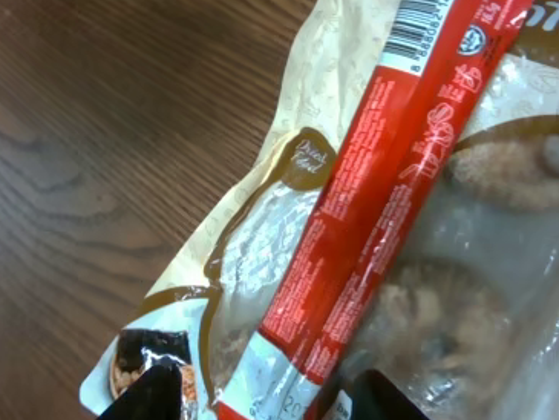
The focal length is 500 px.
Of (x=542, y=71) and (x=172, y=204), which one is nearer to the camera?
(x=542, y=71)

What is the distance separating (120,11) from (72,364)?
0.168m

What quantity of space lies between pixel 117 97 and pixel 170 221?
2.64 inches

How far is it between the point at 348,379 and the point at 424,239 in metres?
0.046

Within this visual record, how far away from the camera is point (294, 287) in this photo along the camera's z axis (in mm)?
142

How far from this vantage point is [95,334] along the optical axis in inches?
8.95

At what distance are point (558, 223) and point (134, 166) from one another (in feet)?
0.551

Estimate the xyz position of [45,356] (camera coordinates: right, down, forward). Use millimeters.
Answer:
(-116, 73, 243)

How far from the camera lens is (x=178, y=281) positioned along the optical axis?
0.182 m

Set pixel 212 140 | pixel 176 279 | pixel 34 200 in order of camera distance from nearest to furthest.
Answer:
pixel 176 279, pixel 212 140, pixel 34 200

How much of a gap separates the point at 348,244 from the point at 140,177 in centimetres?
12.0

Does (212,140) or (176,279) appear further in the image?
(212,140)

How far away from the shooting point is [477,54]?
0.124 meters

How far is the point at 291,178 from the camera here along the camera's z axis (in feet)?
0.568

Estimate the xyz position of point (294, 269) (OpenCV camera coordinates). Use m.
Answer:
(0.004, 0.017, 0.143)

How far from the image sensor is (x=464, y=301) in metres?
0.134

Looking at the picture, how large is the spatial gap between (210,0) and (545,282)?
0.542 ft

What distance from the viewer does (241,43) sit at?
200 millimetres

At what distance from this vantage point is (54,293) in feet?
0.791

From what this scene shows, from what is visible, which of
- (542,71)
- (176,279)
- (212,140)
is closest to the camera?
(542,71)

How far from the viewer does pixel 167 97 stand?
0.707 feet

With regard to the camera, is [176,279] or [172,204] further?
[172,204]

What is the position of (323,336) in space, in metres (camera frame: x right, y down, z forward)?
(0.012, 0.034, 0.133)
